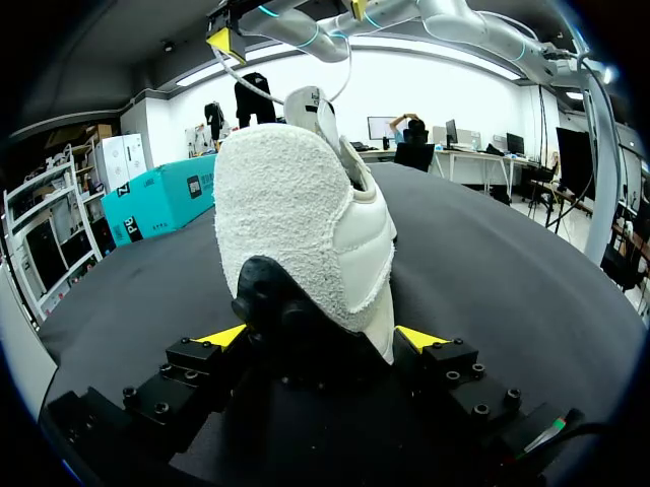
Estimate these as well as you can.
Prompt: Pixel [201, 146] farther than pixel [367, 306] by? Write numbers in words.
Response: two hundred eighty centimetres

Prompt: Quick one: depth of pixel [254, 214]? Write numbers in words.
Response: seven centimetres

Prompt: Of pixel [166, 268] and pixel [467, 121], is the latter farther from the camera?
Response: yes

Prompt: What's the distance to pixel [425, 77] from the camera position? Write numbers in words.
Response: two hundred thirty-two centimetres

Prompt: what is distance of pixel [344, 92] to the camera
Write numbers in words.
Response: two hundred fifty-four centimetres

